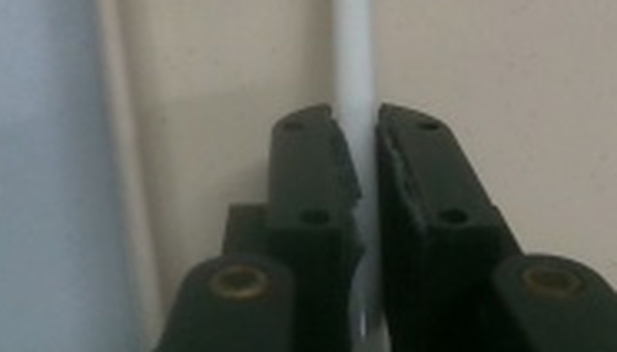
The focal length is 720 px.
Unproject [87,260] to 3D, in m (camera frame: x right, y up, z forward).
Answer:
(-0.032, -0.012, 0.105)

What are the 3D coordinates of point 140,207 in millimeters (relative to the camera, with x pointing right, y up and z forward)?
(-25, -5, 109)

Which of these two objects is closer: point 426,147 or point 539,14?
point 426,147

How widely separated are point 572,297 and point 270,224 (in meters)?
0.031

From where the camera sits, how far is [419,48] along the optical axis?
0.128 metres

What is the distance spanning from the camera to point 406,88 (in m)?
0.120

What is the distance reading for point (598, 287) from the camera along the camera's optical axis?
0.237 ft

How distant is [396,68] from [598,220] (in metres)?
0.046

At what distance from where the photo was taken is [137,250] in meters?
0.107

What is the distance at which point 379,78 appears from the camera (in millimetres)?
116

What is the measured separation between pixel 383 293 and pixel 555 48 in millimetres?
70

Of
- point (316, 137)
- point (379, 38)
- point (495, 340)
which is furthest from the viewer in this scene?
point (379, 38)

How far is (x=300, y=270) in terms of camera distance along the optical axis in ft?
0.258

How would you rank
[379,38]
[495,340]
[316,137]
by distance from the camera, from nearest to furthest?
[495,340], [316,137], [379,38]

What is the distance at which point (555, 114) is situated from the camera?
13.4 cm

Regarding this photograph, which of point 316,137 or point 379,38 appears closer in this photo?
point 316,137

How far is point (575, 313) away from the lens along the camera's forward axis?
6.8cm

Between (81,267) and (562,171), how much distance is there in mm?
84

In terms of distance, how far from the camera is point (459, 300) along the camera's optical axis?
3.11 inches

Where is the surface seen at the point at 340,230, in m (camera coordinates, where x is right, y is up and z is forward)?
(0.003, -0.006, 0.078)

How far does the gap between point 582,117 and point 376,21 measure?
43mm

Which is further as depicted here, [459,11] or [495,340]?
[459,11]

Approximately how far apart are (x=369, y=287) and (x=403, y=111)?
0.079ft
